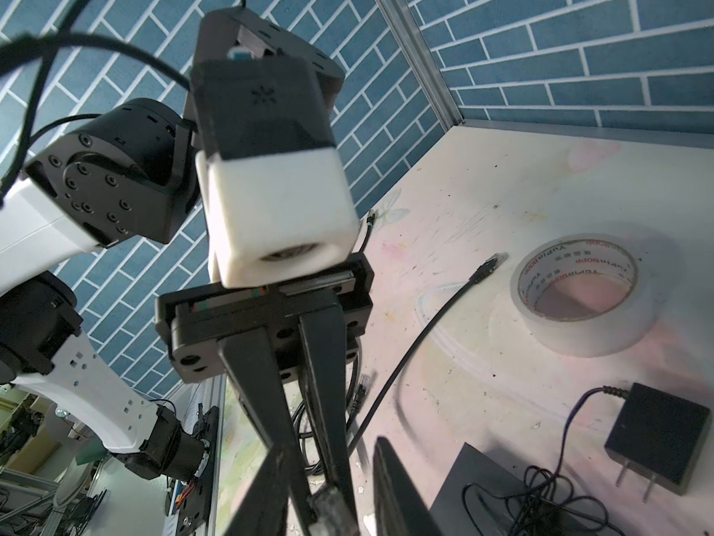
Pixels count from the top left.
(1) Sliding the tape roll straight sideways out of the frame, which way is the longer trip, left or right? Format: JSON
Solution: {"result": "left"}
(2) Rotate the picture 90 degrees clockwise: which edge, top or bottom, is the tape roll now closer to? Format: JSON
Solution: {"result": "bottom"}
